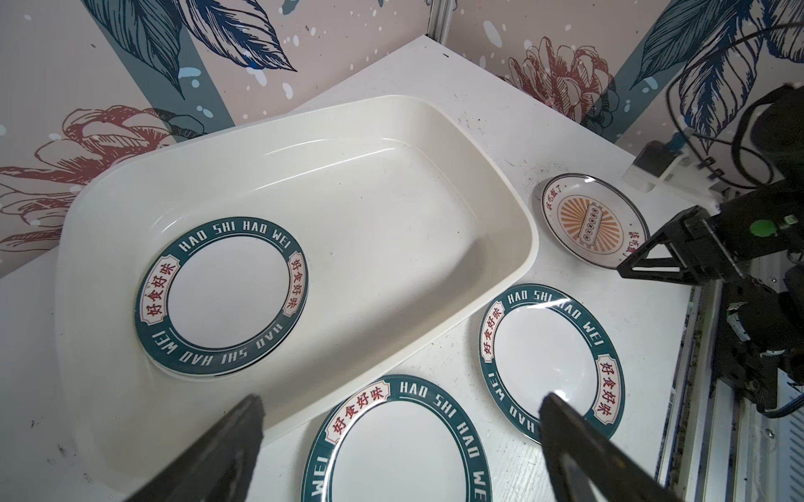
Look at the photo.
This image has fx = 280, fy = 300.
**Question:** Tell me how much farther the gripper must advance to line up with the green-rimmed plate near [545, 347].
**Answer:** 205 millimetres

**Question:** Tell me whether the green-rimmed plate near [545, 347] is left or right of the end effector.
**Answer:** right

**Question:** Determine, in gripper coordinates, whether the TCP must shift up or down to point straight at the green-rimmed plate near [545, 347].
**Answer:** down

